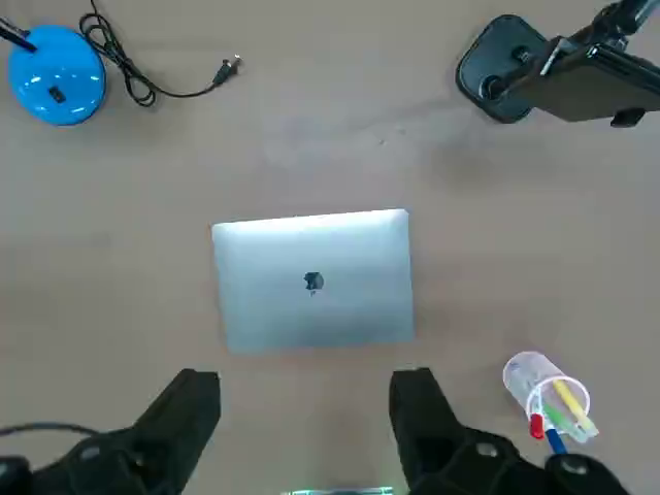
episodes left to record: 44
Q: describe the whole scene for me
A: A closed silver laptop sits in the middle of a plain beige-grey surface, with a round blue object and a black cable at the top left. A black arm-like device reaches in at the top right, and a clear cup of colored pens or markers is tipped over at the lower right. Two dark gripper parts come in from the bottom edge.
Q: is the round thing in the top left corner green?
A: No, it's blue.
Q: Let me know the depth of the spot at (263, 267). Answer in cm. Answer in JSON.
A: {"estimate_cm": 62.9}
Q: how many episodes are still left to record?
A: 44 episodes
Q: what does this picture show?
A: A view down onto a tabletop with a closed laptop, a blue disc with a black cable, a cup of pens and black robot parts at the edges.
